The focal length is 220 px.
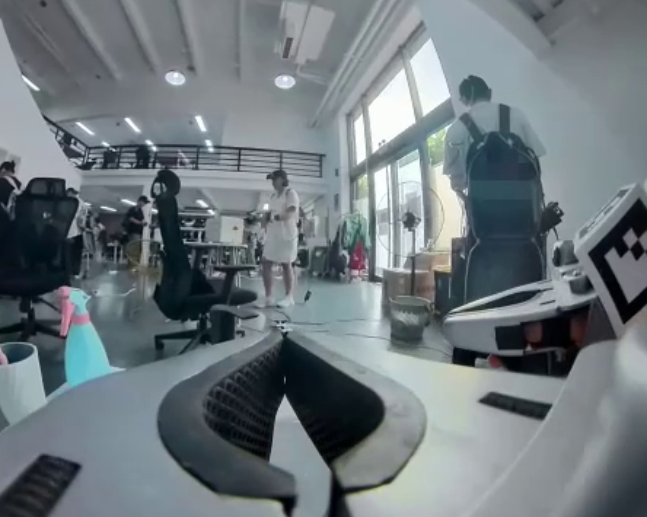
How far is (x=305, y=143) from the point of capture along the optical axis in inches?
262.52

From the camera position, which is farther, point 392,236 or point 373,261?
point 373,261

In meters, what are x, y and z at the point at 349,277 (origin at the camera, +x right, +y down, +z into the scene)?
(0.602, 0.449, 5.293)

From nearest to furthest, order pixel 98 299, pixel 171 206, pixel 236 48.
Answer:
1. pixel 171 206
2. pixel 98 299
3. pixel 236 48

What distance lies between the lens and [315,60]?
451.4cm

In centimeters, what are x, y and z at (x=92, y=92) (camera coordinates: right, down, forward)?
(-737.3, -526.5, 347.4)

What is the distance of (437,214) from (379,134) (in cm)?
270.5

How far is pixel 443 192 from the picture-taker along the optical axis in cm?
328.8

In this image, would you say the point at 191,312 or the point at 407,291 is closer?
the point at 191,312

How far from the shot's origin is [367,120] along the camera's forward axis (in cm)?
507.1

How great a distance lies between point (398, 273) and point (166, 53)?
8262 mm

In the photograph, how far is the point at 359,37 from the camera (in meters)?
3.354

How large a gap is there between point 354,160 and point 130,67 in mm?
7845

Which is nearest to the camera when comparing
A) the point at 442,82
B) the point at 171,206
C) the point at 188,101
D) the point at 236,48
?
the point at 171,206

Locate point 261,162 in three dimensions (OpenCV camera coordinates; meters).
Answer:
(-1.894, -3.018, 6.290)

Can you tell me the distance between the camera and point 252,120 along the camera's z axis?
232.43 inches

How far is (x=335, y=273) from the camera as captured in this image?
18.953 feet

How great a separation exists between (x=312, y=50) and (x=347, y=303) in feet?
18.983

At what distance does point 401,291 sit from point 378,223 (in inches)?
90.57

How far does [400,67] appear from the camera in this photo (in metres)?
3.809

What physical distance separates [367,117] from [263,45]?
11.773ft

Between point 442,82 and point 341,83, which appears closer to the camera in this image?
point 442,82

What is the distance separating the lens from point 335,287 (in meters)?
4.465
